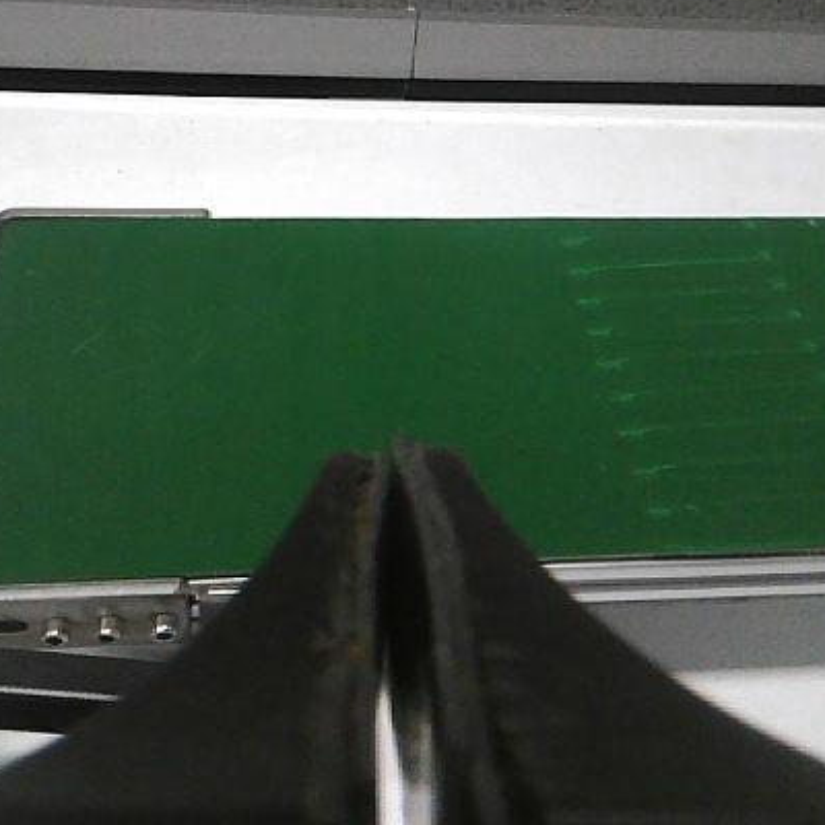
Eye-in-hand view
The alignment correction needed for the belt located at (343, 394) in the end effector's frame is 1.0cm left and 7.7cm down.
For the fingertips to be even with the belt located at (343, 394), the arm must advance 20.0cm.
